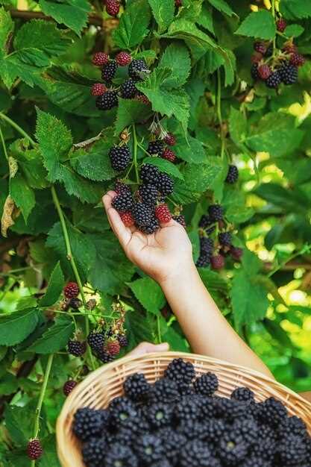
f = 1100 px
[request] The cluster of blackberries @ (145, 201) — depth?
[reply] Roughly 114.9 cm.
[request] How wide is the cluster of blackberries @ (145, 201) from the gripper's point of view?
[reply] Roughly 6.5 cm.
